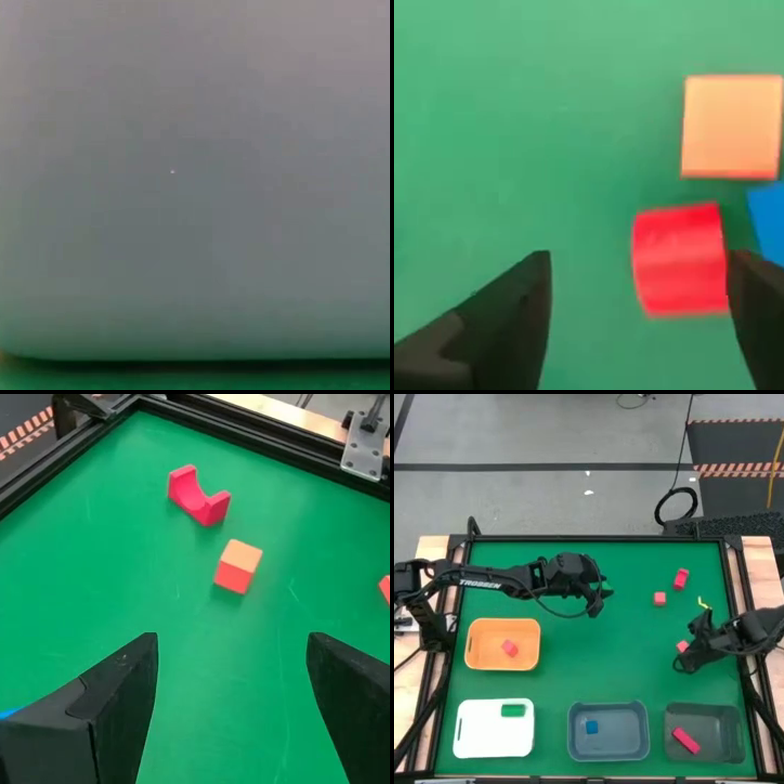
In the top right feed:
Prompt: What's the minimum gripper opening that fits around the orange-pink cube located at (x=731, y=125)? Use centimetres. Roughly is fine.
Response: Side to side, the width of the orange-pink cube located at (x=731, y=125) is about 3 cm.

